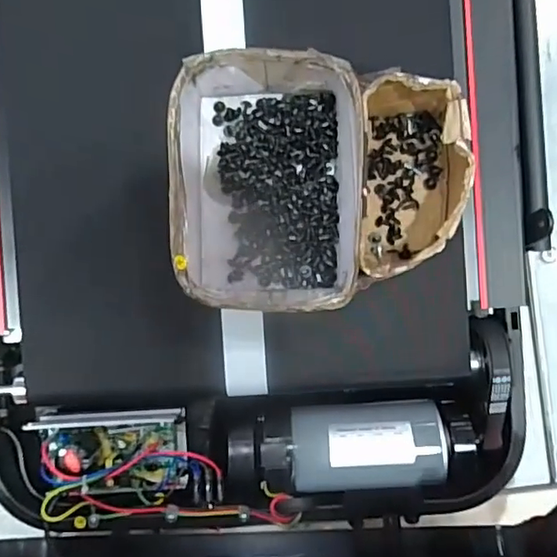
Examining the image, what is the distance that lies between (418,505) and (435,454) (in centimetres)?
6.2

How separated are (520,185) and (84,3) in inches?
17.91

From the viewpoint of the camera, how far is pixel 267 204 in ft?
1.459

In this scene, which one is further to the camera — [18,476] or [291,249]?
[18,476]

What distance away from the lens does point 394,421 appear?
1.525 feet

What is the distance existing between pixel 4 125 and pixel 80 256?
132 mm

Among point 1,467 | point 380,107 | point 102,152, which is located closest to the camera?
point 380,107

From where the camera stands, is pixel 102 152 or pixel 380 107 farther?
pixel 102 152

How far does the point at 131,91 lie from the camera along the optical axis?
569mm

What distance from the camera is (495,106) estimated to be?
0.445 m

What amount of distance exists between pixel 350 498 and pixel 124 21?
53.0 cm

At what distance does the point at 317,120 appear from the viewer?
0.440 metres

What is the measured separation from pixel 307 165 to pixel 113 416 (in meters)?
0.283

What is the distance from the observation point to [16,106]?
47.1 cm

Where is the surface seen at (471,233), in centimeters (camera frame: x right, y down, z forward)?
(16.3, -3.8, 44.7)

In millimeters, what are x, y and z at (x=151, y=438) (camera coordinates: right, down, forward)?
(-117, 146, 489)

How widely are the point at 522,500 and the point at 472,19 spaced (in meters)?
0.463

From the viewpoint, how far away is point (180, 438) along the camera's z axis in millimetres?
509

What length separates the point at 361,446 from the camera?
0.454m

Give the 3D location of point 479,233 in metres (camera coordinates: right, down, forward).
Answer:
(0.171, -0.038, 0.448)

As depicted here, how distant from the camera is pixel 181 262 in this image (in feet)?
1.252

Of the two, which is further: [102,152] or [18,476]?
[102,152]

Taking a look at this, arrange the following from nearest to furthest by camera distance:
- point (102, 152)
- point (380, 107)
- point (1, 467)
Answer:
1. point (380, 107)
2. point (1, 467)
3. point (102, 152)
